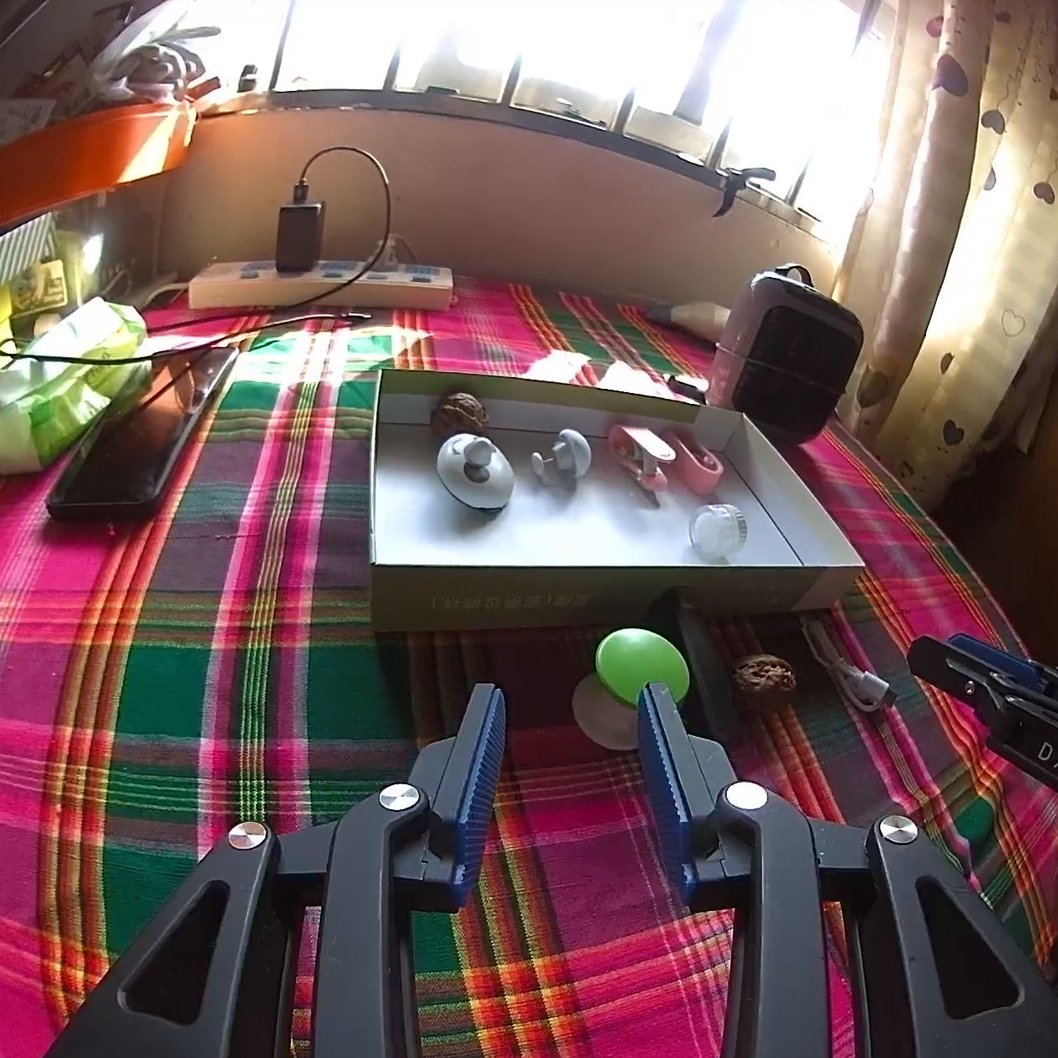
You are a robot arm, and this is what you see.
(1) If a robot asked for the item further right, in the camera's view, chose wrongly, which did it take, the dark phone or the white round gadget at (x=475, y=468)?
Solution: the dark phone
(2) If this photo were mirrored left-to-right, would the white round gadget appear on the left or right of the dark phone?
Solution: left
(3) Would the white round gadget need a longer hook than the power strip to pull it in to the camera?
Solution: no
